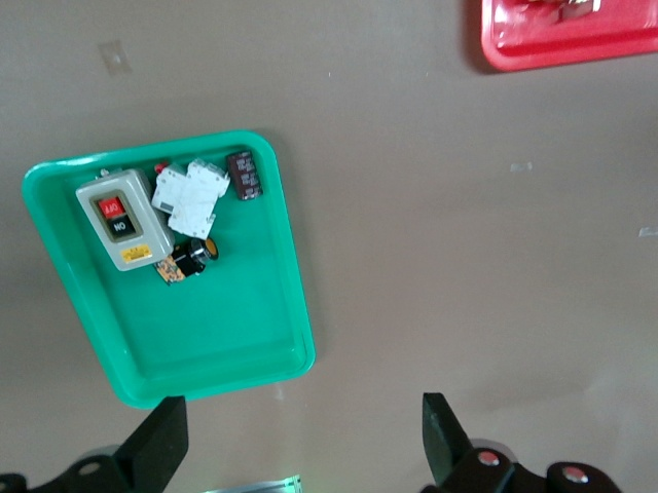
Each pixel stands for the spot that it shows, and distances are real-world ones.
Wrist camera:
What's the as-the-crow-flies distance from pixel column 466, row 76 to pixel column 170, row 72? Answer in a sentence. Measured point to point, pixel column 466, row 76 and pixel column 170, row 72 are 32.2 cm apart.
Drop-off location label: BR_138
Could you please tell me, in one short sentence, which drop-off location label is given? The drop-off location label is BR_138.
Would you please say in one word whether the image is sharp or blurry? Sharp
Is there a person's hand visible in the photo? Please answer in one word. No
From where this photo was taken, how far away is the switch box @ column 123, row 218? Answer in a sentence. In this image, the depth of the switch box @ column 123, row 218 is roughly 40.5 cm.
Which is closer to the camera if you compare pixel column 170, row 72 and pixel column 306, row 176? Answer in a sentence. Of pixel column 170, row 72 and pixel column 306, row 176, the one in front from the camera's view is pixel column 170, row 72.
How far apart, point to point, are pixel column 156, row 274 and the switch box @ column 123, row 218? Answer in a sentence. The vector from pixel column 156, row 274 to the switch box @ column 123, row 218 has a length of 10.3 cm.
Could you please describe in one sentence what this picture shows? A robot gripper's view looks down on a greyish-brown surface with a green tray holding several electrical parts, and part of a red tray in the top right corner.
